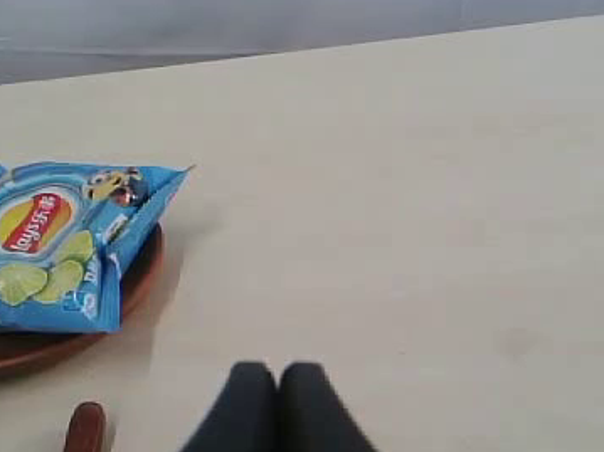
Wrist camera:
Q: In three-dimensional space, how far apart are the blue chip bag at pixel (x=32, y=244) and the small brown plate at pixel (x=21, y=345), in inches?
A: 2.1 inches
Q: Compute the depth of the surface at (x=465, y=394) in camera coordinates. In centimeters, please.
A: 35.6 centimeters
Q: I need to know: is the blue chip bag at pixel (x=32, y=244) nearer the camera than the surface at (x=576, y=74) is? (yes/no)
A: yes
